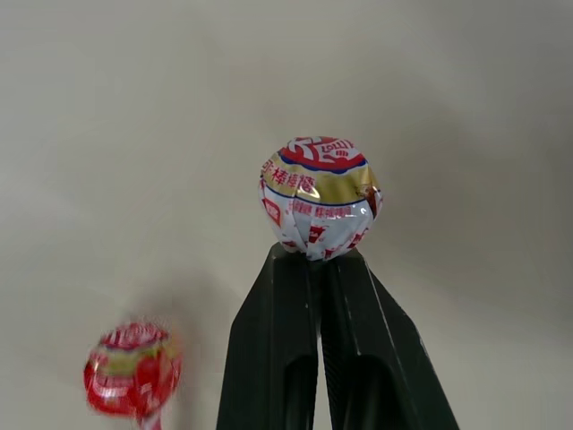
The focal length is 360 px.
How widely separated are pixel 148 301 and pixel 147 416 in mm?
41

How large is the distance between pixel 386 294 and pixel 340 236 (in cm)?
1.5

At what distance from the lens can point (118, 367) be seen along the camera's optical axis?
0.126m

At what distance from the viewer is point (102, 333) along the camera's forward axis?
127mm

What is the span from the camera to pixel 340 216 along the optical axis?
0.239ft

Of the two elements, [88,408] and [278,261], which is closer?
[278,261]

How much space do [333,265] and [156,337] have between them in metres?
0.084

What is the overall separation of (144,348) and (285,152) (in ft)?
0.306

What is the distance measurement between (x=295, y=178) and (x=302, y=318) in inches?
1.14

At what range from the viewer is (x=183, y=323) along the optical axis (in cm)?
13.0

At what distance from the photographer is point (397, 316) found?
0.066 metres

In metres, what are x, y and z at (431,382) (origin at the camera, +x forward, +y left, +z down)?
(0.058, -0.024, 0.027)

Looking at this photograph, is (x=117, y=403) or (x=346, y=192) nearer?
(x=346, y=192)

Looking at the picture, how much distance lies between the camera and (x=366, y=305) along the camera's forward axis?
0.221 ft

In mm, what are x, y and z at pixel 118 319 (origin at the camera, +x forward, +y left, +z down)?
(128, 60, 38)

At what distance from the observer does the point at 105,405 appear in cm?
12.5

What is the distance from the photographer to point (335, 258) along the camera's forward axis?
3.13 inches

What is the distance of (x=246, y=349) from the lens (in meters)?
0.061

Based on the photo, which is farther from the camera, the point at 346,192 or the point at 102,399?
the point at 102,399

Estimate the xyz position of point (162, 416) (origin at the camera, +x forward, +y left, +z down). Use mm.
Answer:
(130, 45, 74)
